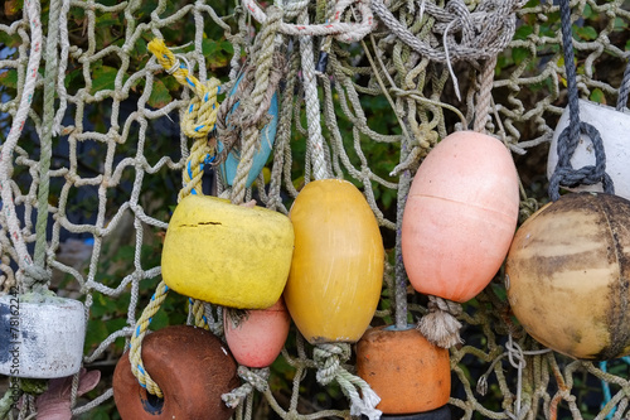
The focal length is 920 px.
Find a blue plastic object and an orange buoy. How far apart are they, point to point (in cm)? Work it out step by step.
Blue plastic object: at (260, 153), depth ~ 111.0 cm
Orange buoy: at (460, 216), depth ~ 103.6 cm
Gap in the image plane ~ 24.1 cm
Depth gap = 111.0 - 103.6 = 7.4 cm
Straight-line distance = sqrt(gap in the image plane**2 + depth gap**2) = sqrt(24.1**2 + 7.4**2) = 25.2 cm
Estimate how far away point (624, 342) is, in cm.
100.6
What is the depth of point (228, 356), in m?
1.100
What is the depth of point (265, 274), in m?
1.007
